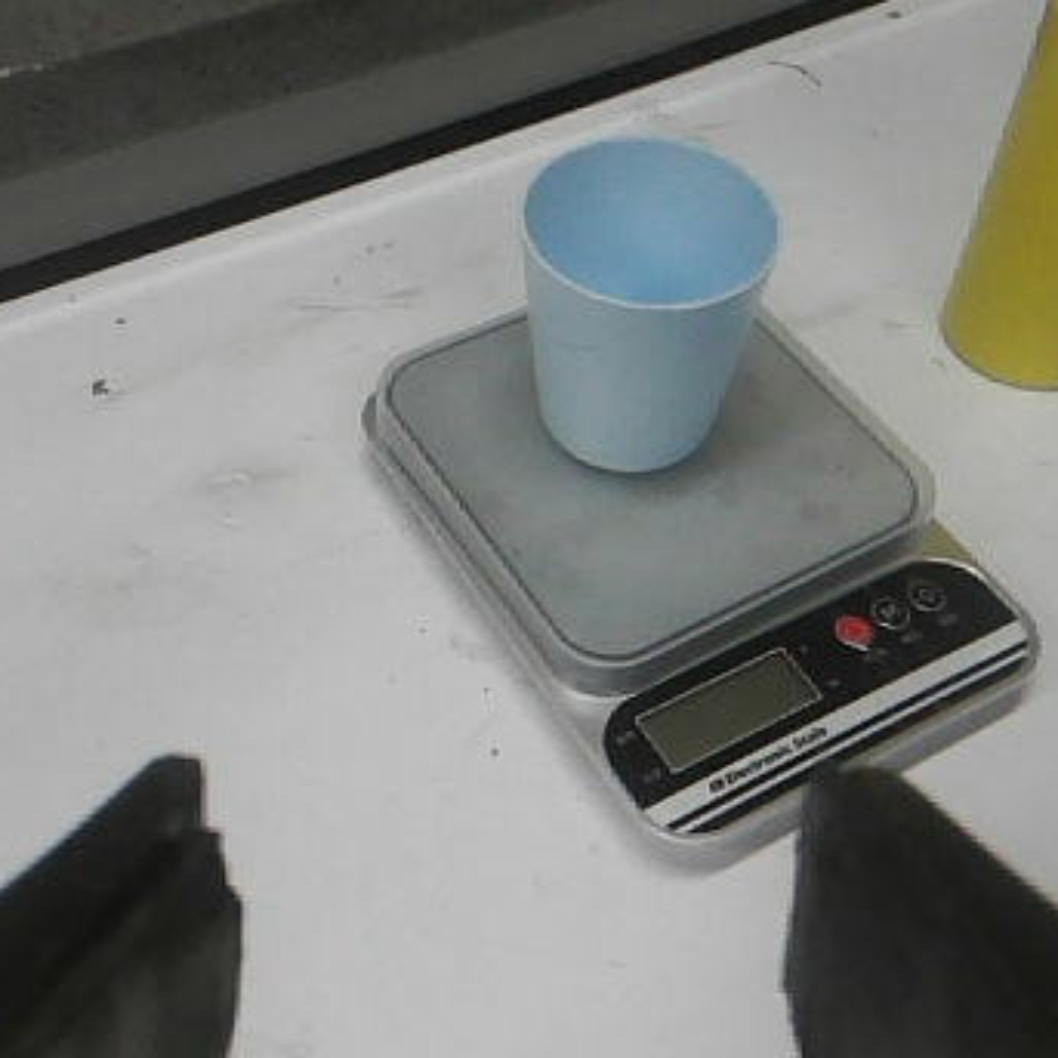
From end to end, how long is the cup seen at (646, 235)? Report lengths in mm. 100 mm
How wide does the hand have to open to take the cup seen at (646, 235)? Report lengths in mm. 65 mm
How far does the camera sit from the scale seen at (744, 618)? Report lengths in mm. 451 mm
